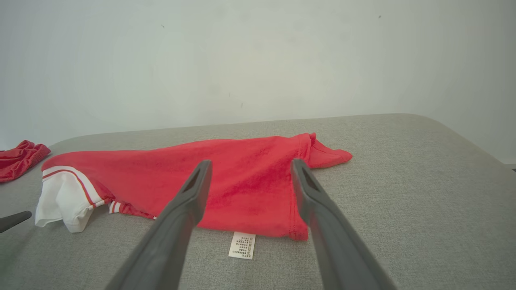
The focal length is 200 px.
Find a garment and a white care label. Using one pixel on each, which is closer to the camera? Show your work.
Garment: pixel (131, 179), depth ≈ 27.4 cm
White care label: pixel (242, 243), depth ≈ 21.6 cm
Comparison: 21.6 < 27.4
Answer: white care label
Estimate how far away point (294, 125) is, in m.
0.448
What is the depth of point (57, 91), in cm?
67.7
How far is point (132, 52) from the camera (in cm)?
58.5
